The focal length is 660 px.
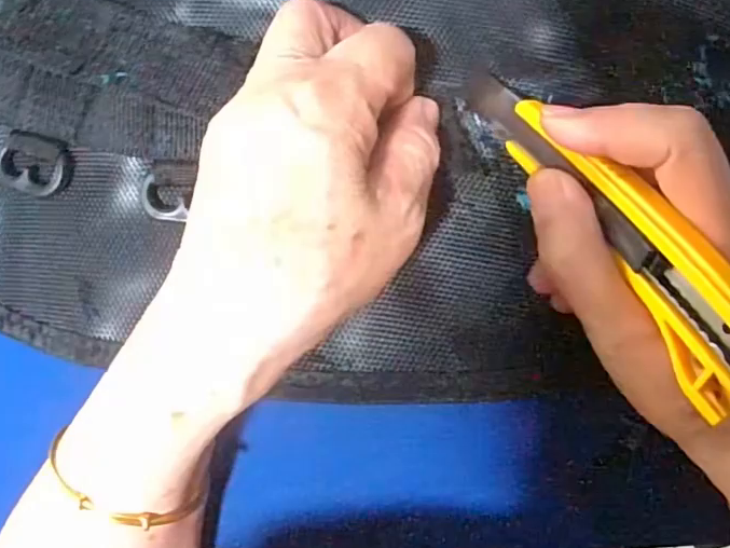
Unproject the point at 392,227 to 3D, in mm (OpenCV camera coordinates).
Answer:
(9, -15, 213)

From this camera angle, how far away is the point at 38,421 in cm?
27.6

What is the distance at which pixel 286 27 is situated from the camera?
0.227 metres

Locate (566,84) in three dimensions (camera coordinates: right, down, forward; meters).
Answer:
(0.083, -0.083, 0.262)

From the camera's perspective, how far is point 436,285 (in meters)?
0.276

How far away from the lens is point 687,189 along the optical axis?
0.605ft

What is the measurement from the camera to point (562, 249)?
209 mm

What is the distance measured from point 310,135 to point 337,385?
4.67 inches

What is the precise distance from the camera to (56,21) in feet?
0.861

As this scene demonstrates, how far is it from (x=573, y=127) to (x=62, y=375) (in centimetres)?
23.3

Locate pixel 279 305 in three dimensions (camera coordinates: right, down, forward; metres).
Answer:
(-0.026, 0.009, 0.199)

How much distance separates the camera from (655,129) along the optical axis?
18.6 cm

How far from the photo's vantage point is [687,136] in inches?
7.10

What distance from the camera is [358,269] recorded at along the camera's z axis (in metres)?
0.205
